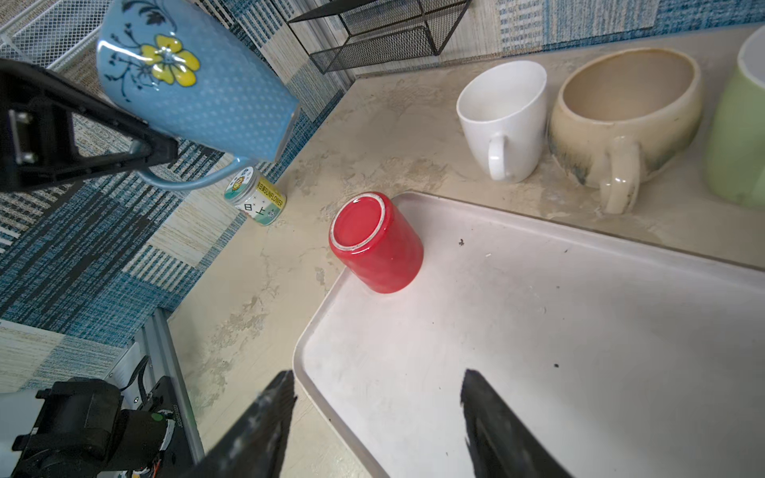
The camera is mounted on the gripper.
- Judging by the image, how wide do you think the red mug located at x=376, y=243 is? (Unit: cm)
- approximately 8.1 centimetres
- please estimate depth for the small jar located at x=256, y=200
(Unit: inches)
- approximately 20.8 inches
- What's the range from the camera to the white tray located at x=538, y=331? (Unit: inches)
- approximately 9.3 inches
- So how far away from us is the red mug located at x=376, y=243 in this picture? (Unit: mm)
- approximately 275 millimetres
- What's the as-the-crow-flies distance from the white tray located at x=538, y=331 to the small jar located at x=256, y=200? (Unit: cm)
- approximately 49.9 centimetres
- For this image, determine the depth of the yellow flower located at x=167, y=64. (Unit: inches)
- approximately 6.6 inches
